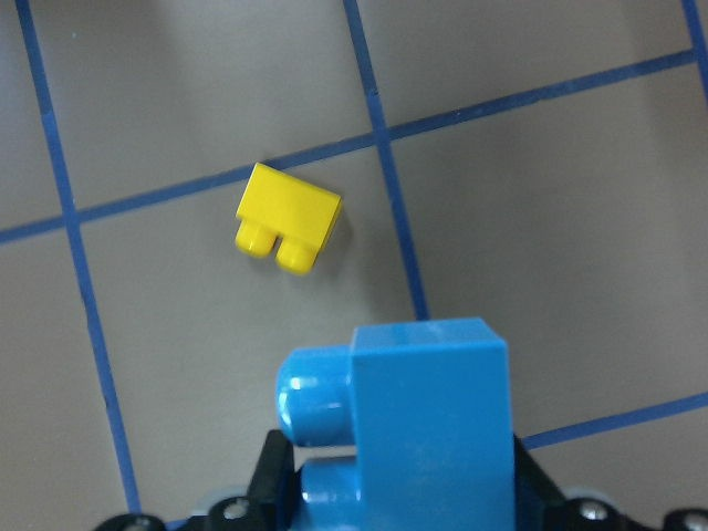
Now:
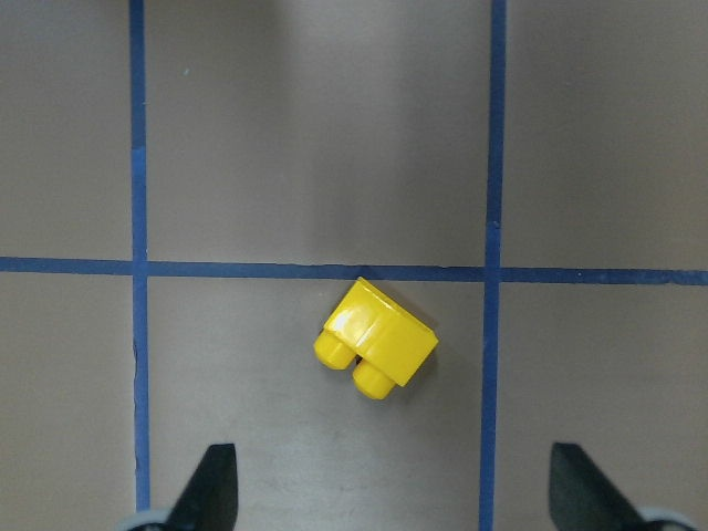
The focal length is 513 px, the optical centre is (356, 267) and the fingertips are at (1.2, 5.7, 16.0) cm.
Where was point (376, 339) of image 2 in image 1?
[285, 212]
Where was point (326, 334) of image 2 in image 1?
[243, 224]
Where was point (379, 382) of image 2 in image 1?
[300, 254]
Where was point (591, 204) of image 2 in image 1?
[450, 48]
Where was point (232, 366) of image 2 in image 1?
[172, 285]
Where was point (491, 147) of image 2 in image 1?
[352, 26]
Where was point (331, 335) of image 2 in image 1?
[246, 222]
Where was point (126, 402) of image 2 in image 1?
[84, 348]
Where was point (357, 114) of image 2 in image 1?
[226, 27]
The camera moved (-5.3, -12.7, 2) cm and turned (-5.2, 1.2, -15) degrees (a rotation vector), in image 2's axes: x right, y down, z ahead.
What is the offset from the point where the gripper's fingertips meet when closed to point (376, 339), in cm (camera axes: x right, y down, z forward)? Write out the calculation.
Same point in image 1: (285, 212)
Lens distortion: small
With the camera's turn undone = (285, 212) rotated by (5.2, -1.2, 15) degrees = (296, 146)
Shift in y = 146 - 339 = -193 px
Pixels from centre = 146 - 267 = -121 px
Depth = (focal length · move down - pixels from centre · move ahead) / shift = (513 · (-12.7) - (-121) · 2) / (-193) = (-6515.1 - (-242)) / (-193) = -6273.1 / (-193) = 32.5 cm
Right of the camera = (x - centre x) · depth / focal length = (376 - 356) · 32.5 / 513 = 1.3 cm
Down from the camera = (y - centre y) · depth / focal length = (339 - 267) · 32.5 / 513 = 4.6 cm
Offset = (right, down, depth) - fingertips = (1.3, 4.6, 32.5) - (1.2, 5.7, 16.0) = (0.1, -1.1, 16.5) cm
Between the fingers? no
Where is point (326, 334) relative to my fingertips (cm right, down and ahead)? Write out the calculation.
Same point in image 1: (243, 224)
Lens distortion: small
With the camera's turn undone = (243, 224) rotated by (5.2, -1.2, 15) degrees = (252, 147)
Shift in y = 147 - 334 = -187 px
Pixels from centre = 147 - 267 = -120 px
Depth = (focal length · move down - pixels from centre · move ahead) / shift = (513 · (-12.7) - (-120) · 2) / (-187) = (-6515.1 - (-240)) / (-187) = -6275.1 / (-187) = 33.6 cm
Right of the camera = (x - centre x) · depth / focal length = (326 - 356) · 33.6 / 513 = -2.0 cm
Down from the camera = (y - centre y) · depth / focal length = (334 - 267) · 33.6 / 513 = 4.4 cm
Offset = (right, down, depth) - fingertips = (-2.0, 4.4, 33.6) - (1.2, 5.7, 16.0) = (-3.2, -1.3, 17.6) cm
Between the fingers? no
